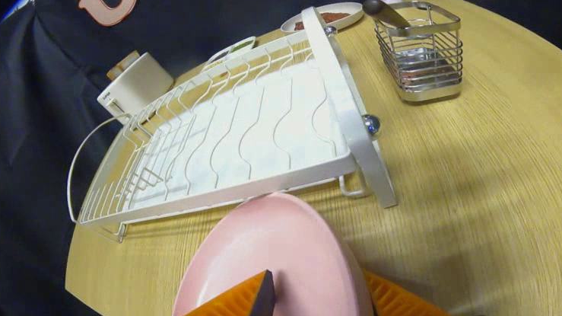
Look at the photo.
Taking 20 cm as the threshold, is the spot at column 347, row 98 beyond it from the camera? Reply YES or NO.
NO.
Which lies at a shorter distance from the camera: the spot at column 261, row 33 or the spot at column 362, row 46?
The spot at column 362, row 46.
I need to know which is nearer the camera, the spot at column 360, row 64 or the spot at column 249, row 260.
The spot at column 249, row 260.
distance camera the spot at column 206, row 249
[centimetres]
18.8 cm.
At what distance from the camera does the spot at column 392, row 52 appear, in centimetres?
18.5 cm.
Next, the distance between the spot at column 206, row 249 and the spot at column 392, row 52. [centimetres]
25.0 cm.
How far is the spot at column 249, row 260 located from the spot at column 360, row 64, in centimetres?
29.9 cm.
